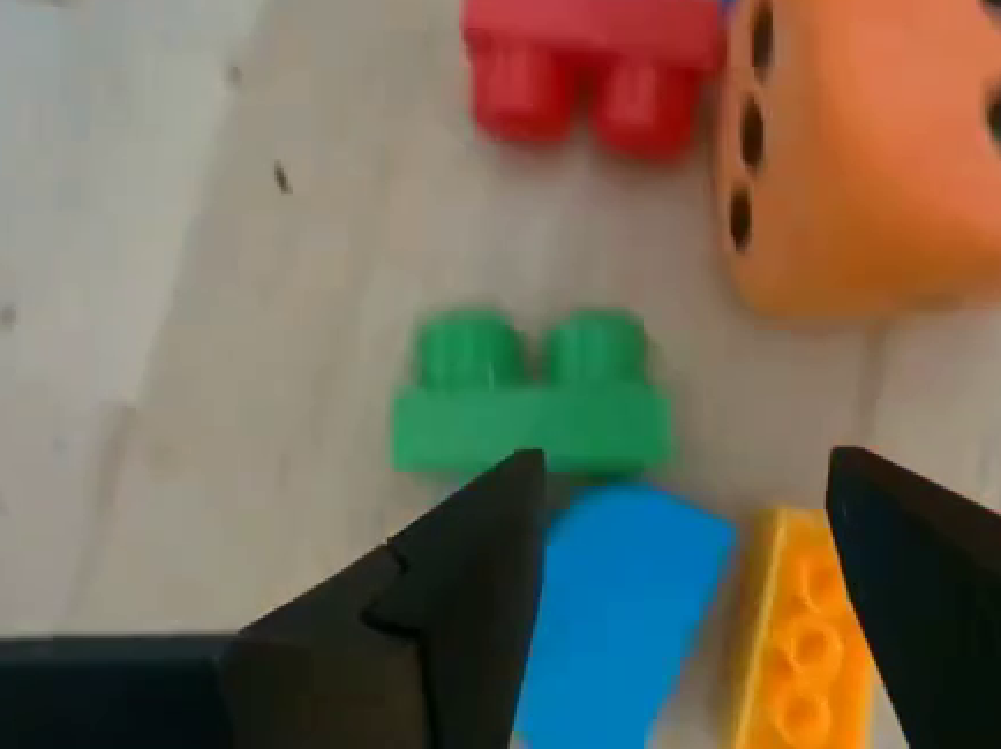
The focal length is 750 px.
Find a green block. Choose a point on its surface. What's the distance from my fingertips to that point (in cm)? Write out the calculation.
Where the fingertips would meet: at (681, 472), depth: about 11.0 cm
Green block: at (476, 411), depth: about 16.7 cm
Ahead = object depth - fingertip depth = 16.7 - 11.0 = 5.7 cm
Right of the fingertips: about -4.0 cm
Down from the fingertips: about -0.3 cm
Straight-line distance = sqrt(ahead^2 + right^2 + down^2) = sqrt(5.7^2 + (-4.0)^2 + (-0.3)^2) = 7.0 cm
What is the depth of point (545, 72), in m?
0.182
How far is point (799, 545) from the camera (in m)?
0.182
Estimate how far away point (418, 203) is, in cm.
20.4
